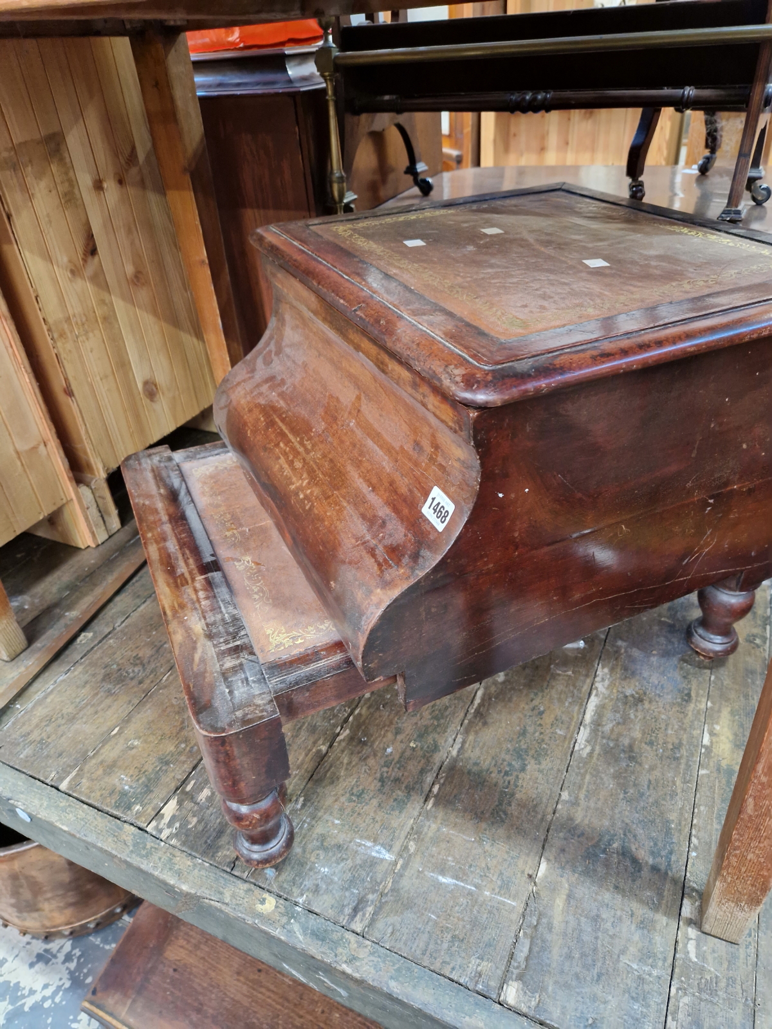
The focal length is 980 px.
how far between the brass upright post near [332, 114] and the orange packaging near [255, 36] 0.44 meters
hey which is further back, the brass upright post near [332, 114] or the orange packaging The orange packaging
